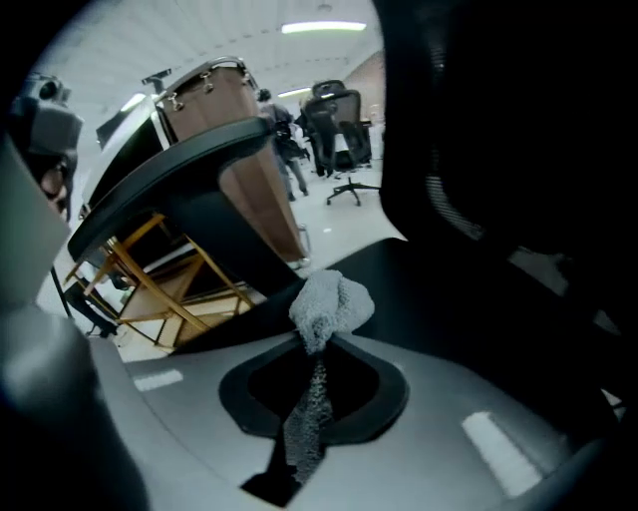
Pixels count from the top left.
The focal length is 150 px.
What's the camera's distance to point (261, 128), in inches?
3.9 in
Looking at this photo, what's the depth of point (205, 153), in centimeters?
8.6 cm
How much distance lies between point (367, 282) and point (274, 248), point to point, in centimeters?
60.9 cm
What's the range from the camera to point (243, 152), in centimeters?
10.7 cm
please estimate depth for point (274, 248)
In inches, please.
27.9 in
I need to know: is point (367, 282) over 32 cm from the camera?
No
